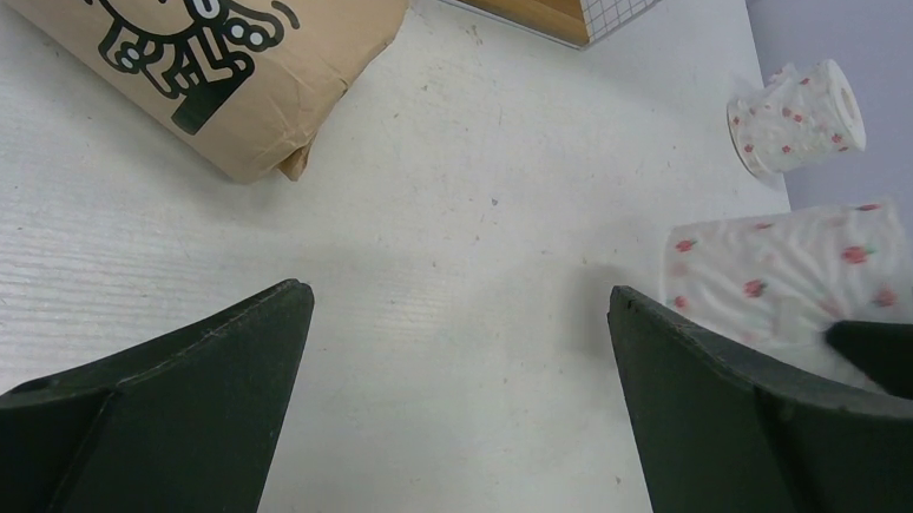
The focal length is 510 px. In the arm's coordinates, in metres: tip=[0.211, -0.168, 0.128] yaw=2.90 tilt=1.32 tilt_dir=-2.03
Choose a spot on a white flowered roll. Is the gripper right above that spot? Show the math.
White flowered roll: at (770, 276)
Where the gripper would land: (295, 339)
Offset right in the picture ≈ 0.184 m
Offset up in the picture ≈ 0.035 m
Picture right, in the arm's axes = (cos(yaw), sin(yaw)) = (cos(2.90), sin(2.90)) = (-0.971, 0.239)
Picture up, in the arm's axes = (-sin(yaw), cos(yaw)) = (-0.239, -0.971)
Move = offset right × picture right + offset up × picture up = 0.184 × (-0.971, 0.239) + 0.035 × (-0.239, -0.971) = (-0.187, 0.010) m
Goal = tip + move = (0.211, -0.168) + (-0.187, 0.010) = (0.024, -0.158) m
Length of the move = √((-0.187)² + 0.010²) = 0.187 m
Lined up (within 0.02 m)? 0.187 ≥ 0.02, so no
